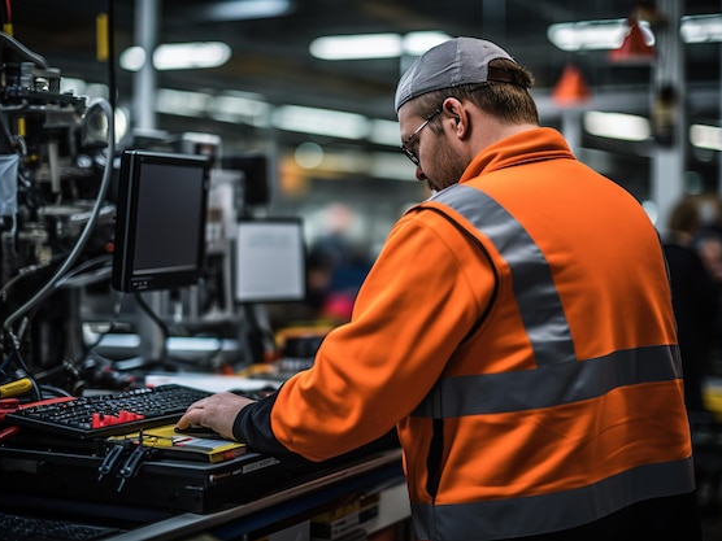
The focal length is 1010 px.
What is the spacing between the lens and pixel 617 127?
38.0 ft

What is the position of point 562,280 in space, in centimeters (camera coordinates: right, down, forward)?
(29, 2, 147)

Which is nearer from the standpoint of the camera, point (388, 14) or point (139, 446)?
point (139, 446)

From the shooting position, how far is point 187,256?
2517mm

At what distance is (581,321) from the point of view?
1.48 meters

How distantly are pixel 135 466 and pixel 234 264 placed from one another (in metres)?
1.78

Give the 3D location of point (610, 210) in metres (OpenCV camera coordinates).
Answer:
(0.39, -0.09, 1.59)

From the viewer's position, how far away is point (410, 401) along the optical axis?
4.78 feet

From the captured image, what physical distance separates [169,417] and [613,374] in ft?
2.54

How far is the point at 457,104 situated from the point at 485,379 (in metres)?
0.45

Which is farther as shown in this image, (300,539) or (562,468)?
(300,539)

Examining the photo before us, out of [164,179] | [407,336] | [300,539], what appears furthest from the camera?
[164,179]

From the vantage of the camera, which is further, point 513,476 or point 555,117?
point 555,117

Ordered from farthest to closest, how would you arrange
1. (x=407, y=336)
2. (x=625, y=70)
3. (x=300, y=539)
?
(x=625, y=70) > (x=300, y=539) > (x=407, y=336)

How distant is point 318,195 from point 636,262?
38.6ft

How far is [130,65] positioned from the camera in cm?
768

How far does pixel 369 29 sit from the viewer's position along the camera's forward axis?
32.2ft

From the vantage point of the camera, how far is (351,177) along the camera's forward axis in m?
13.9

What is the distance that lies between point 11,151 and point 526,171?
4.03ft

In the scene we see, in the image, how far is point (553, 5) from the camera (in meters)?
9.49

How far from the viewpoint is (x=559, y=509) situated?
146 cm

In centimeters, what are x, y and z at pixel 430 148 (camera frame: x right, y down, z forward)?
(11, -20, 166)

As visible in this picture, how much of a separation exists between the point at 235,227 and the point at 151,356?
49cm
